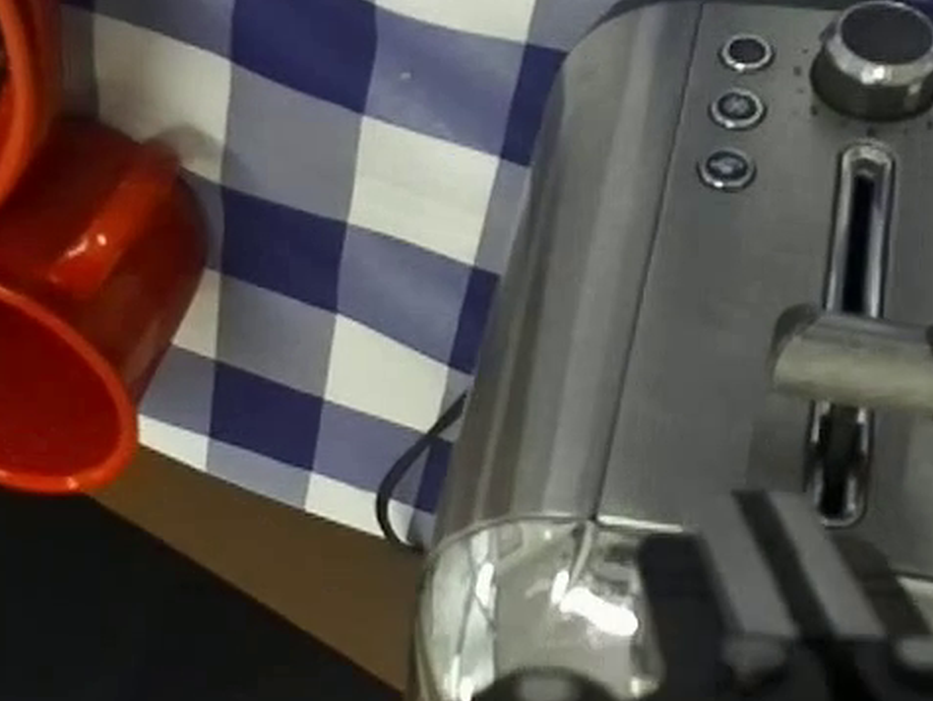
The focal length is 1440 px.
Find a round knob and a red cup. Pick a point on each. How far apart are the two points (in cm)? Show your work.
Round knob: at (876, 71), depth ~ 31.1 cm
Red cup: at (10, 377), depth ~ 45.7 cm
Difference in the image plane ~ 24.1 cm
Depth difference = 45.7 - 31.1 = 14.6 cm
Total distance = sqrt(difference in the image plane**2 + depth difference**2) = sqrt(24.1**2 + 14.6**2) = 28.2 cm
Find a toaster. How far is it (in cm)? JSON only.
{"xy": [841, 298], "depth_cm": 28.8}
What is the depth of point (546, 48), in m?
0.38
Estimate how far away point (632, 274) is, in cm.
29.8
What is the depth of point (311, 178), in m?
0.44
